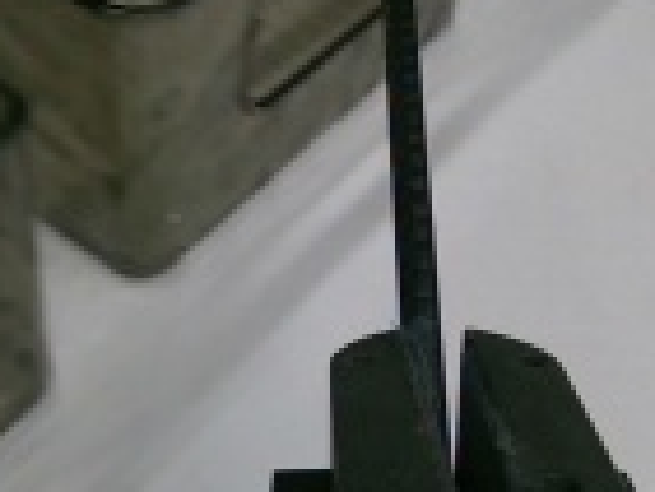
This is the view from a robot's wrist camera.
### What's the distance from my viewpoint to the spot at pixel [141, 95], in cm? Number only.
20.4

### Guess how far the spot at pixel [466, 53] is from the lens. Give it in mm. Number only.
322

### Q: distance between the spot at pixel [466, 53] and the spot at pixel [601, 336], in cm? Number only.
11.1

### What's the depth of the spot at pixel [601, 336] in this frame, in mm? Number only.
253

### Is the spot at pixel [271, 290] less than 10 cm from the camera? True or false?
false

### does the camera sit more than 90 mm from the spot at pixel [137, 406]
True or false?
true

